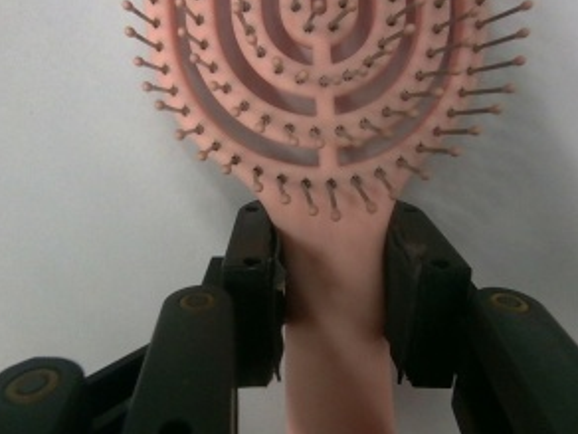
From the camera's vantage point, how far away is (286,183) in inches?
2.95

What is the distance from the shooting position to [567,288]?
11.0 centimetres

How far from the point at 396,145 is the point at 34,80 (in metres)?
0.083

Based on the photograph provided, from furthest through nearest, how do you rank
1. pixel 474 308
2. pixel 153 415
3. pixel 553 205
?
pixel 553 205 > pixel 474 308 > pixel 153 415

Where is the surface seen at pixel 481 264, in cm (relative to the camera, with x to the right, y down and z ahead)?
(4.8, 1.2, 10.8)

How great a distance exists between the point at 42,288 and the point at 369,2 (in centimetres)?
10.1

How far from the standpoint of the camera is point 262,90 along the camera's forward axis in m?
0.074

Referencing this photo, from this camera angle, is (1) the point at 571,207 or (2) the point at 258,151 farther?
(1) the point at 571,207

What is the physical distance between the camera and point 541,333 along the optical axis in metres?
0.061

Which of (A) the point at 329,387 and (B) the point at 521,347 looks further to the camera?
(A) the point at 329,387

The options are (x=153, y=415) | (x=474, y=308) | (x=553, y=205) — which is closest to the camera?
(x=153, y=415)

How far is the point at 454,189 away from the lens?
10.4 cm

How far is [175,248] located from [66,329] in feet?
0.123

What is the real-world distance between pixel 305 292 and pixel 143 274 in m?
0.049

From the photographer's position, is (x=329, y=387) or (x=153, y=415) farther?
(x=329, y=387)

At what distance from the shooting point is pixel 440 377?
0.244 feet

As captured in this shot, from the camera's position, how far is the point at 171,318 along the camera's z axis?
0.064 meters

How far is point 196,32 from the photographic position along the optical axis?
0.073 meters

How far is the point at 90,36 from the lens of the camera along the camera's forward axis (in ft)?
0.311

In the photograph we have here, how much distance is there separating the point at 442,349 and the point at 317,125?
43 millimetres

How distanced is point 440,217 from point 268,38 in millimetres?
61

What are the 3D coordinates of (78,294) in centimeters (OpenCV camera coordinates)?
(-5.4, 2.0, 11.0)

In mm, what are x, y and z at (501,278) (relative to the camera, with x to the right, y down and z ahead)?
(54, 15, 109)
